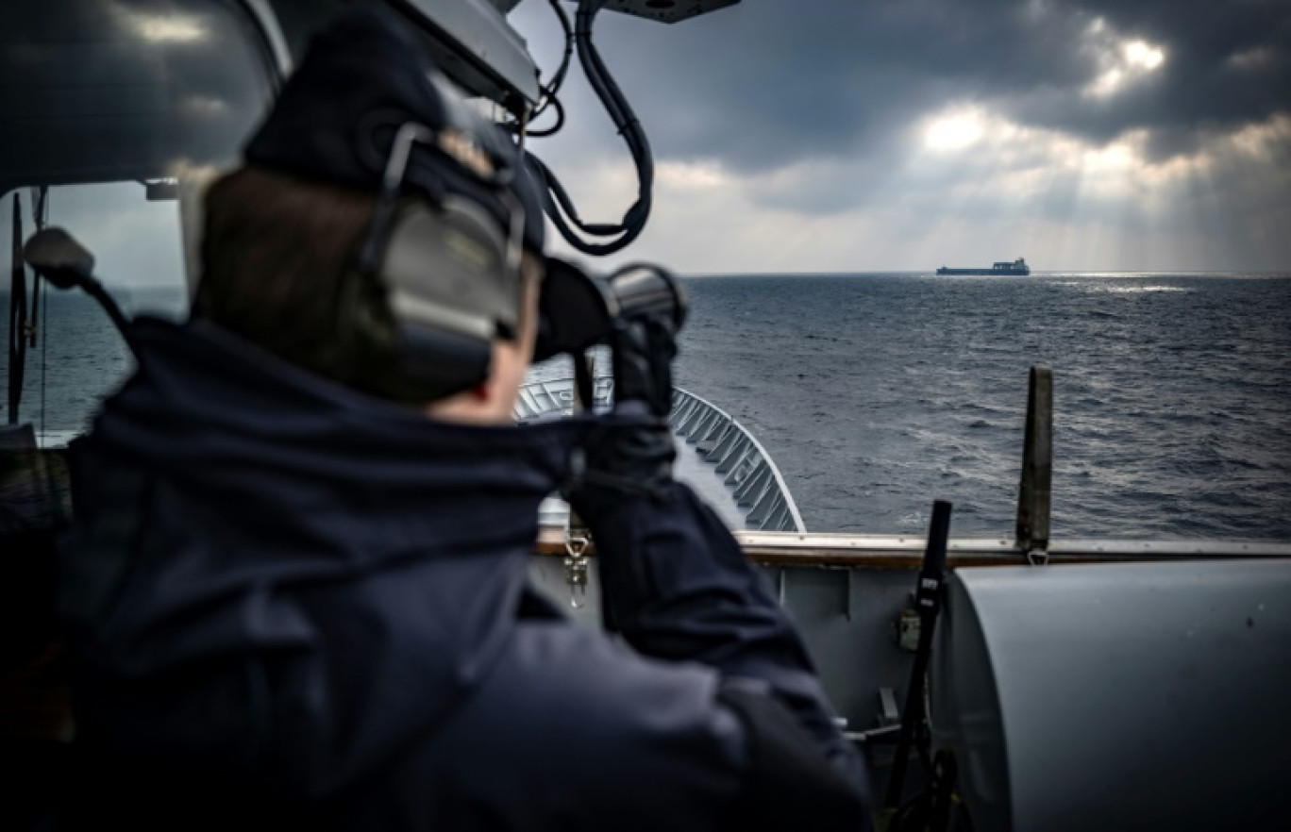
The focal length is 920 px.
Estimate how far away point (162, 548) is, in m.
0.49
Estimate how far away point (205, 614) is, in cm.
47.4
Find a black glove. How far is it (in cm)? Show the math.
Position in the image: (630, 424)
Opposite edges: (607, 513), (659, 320)
Apparent span = √((659 - 607)² + (513 - 320)²) = 200 px
Physical span ≈ 18.4 cm
Depth = focal length · physical span / apparent span = 920 · 18.4 / 200 = 84.6 cm
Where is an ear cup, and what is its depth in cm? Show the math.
Position in the image: (437, 301)
Opposite edges: (413, 399), (462, 200)
Apparent span = √((462 - 413)² + (399 - 200)²) = 205 px
Physical span ≈ 11.6 cm
Depth = focal length · physical span / apparent span = 920 · 11.6 / 205 = 52.1 cm
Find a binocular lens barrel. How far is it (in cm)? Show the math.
Position in the image: (649, 294)
Opposite edges: (610, 280), (688, 307)
Apparent span = √((688 - 610)² + (307 - 280)²) = 83 px
Physical span ≈ 8.3 cm
Depth = focal length · physical span / apparent span = 920 · 8.3 / 83 = 92.0 cm
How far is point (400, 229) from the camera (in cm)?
51.0
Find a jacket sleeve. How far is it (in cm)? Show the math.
Position in the image: (721, 629)
Opposite edges: (620, 506), (863, 800)
Apparent span = √((863 - 620)² + (800 - 506)²) = 381 px
Physical span ≈ 31.1 cm
Depth = focal length · physical span / apparent span = 920 · 31.1 / 381 = 75.1 cm
